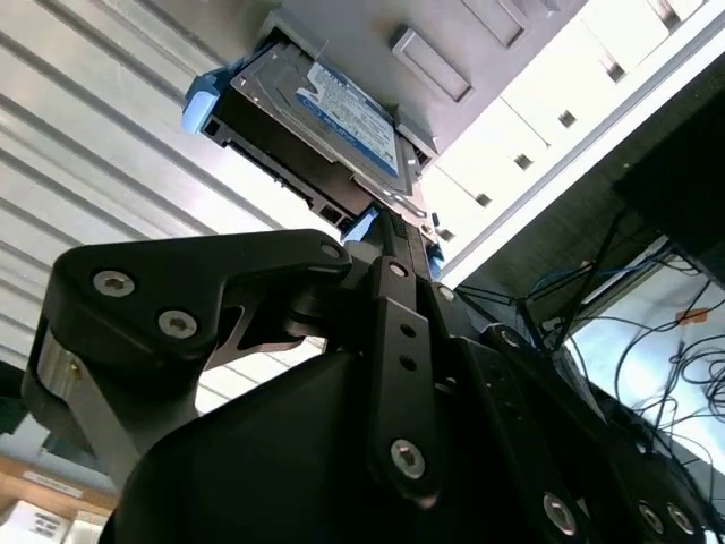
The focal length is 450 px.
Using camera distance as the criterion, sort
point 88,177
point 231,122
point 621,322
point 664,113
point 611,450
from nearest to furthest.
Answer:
point 611,450, point 231,122, point 88,177, point 664,113, point 621,322

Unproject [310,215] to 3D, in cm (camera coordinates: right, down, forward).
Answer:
(-3.9, -4.2, 35.1)

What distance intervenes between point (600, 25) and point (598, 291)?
38.00 inches

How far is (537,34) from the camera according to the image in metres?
0.272

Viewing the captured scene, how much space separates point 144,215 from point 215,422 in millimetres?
329

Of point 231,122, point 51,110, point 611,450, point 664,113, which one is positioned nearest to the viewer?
point 611,450

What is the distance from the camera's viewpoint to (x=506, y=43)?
0.884 feet

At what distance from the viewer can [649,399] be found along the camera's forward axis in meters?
1.433

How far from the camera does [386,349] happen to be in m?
0.084

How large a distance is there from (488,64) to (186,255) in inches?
10.14

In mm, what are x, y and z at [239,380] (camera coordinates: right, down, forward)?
(-122, 111, 450)

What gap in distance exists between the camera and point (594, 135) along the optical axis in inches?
12.43

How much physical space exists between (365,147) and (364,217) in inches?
1.66

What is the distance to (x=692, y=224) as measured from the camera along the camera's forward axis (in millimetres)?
941

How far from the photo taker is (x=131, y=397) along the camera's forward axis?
0.071 m

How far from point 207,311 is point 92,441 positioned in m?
0.028

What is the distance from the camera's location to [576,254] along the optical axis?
1.294 m

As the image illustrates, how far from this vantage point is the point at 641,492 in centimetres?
8.2

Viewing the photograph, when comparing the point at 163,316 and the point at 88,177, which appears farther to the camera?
the point at 88,177

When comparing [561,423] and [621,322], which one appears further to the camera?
[621,322]

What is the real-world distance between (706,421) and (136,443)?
189.4 cm

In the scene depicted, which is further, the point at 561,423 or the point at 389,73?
the point at 389,73

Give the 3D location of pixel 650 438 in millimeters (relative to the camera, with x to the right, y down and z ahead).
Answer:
(990, 576, 1516)
